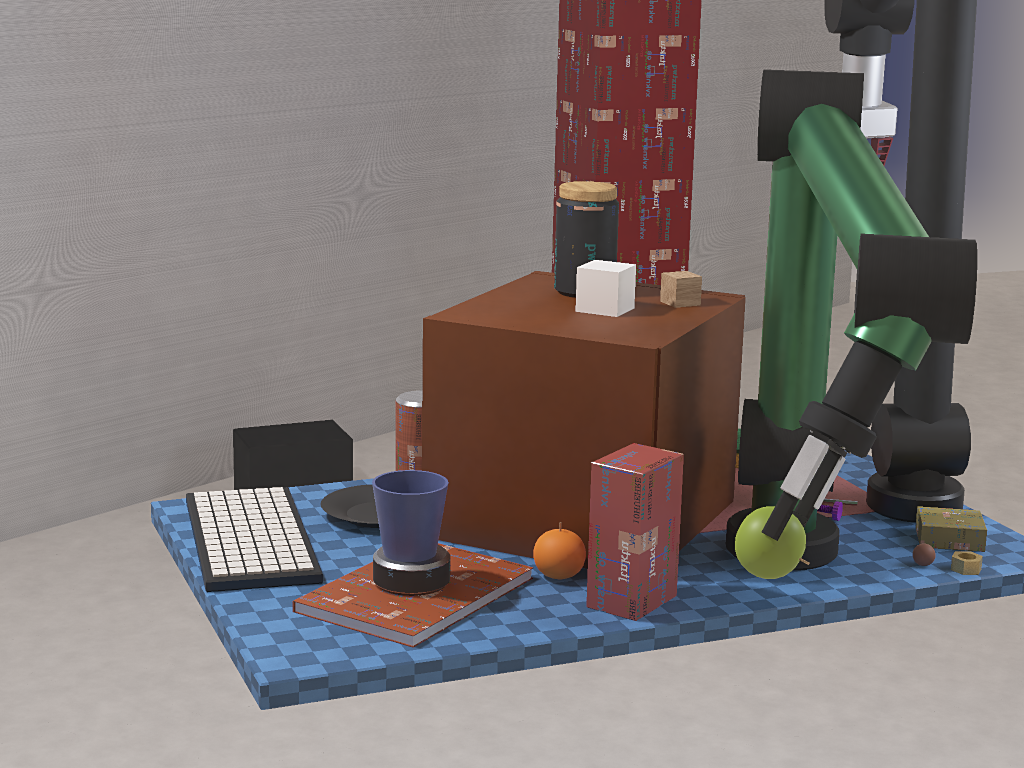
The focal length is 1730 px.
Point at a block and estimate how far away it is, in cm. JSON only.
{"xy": [605, 288], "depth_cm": 204.0}
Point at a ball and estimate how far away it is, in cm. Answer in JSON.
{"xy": [924, 554], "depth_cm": 201.5}
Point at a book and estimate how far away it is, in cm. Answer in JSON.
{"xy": [413, 613], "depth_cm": 182.7}
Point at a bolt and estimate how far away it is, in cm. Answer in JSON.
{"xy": [833, 510], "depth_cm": 216.0}
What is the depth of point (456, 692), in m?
3.60
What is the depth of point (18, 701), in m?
3.52
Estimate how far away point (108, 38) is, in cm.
432.6
